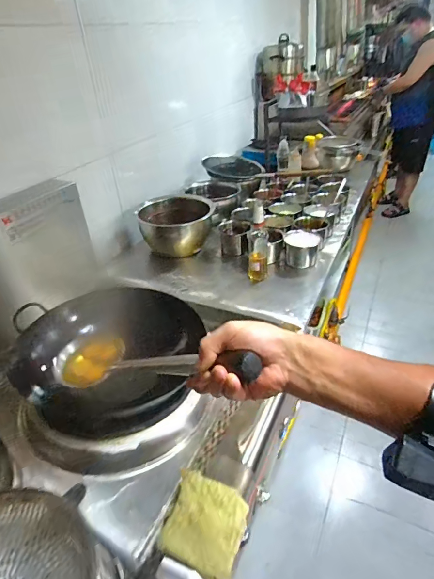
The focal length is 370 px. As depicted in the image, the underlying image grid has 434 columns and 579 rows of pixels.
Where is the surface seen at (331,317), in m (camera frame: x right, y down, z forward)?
(0.567, 0.138, 1.844)

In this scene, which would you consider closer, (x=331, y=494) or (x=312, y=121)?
(x=331, y=494)

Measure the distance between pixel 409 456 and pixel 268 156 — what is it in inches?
67.49

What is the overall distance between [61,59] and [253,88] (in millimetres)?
1435

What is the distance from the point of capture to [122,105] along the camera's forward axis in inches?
95.24

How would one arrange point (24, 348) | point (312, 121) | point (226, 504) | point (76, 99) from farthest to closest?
point (312, 121)
point (76, 99)
point (24, 348)
point (226, 504)

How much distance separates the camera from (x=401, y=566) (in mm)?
1202

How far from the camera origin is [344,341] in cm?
200.7

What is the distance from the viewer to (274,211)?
146.1cm

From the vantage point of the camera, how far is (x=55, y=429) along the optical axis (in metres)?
0.738

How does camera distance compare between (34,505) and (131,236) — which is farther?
(131,236)

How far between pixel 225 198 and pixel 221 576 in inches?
51.79

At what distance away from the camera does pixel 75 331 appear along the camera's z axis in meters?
0.868

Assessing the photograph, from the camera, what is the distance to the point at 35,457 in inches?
31.55

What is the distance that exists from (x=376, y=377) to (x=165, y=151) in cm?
246.2

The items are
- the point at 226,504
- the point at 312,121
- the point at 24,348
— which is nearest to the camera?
the point at 226,504

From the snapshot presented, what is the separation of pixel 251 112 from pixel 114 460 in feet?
7.050

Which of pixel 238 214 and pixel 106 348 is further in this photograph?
pixel 238 214

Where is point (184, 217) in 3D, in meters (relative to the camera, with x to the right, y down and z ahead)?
(-0.127, -0.278, 1.451)

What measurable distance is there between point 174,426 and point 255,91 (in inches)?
84.25

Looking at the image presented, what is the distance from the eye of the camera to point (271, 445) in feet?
4.748

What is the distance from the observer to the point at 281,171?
1821mm

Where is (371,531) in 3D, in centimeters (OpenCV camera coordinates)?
(53.3, 83.1, 128.3)
